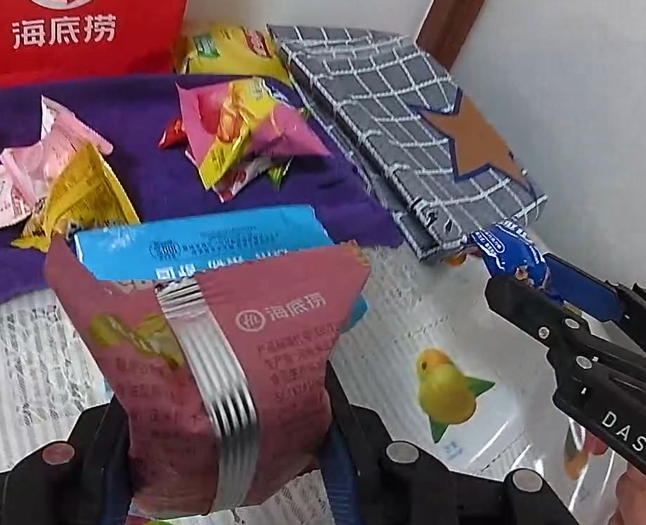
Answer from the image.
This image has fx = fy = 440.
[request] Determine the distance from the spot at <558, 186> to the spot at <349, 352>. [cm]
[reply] 48.1 cm
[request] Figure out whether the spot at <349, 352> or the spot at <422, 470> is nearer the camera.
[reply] the spot at <422, 470>
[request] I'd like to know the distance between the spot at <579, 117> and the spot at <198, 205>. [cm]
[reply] 54.5 cm
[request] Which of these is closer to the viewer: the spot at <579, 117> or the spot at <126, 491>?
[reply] the spot at <126, 491>
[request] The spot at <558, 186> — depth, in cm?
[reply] 58.7 cm
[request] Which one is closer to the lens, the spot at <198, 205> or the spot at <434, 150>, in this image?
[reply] the spot at <198, 205>
